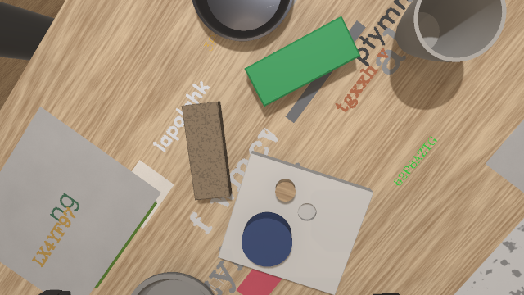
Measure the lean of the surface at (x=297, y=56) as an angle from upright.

about 90°

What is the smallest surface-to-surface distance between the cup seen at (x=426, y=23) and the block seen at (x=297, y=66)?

about 28 mm

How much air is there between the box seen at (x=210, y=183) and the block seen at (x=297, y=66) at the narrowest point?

about 29 mm

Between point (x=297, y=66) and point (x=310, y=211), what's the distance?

about 110 mm

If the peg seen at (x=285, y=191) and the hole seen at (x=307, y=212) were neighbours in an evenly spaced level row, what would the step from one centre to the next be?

about 25 mm

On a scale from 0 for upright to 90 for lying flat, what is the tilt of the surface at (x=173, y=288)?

about 90°

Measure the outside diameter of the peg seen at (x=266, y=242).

about 38 mm

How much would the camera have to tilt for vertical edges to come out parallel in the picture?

about 81°

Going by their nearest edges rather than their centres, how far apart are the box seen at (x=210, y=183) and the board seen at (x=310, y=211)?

about 5 mm

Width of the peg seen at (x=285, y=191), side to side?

about 15 mm

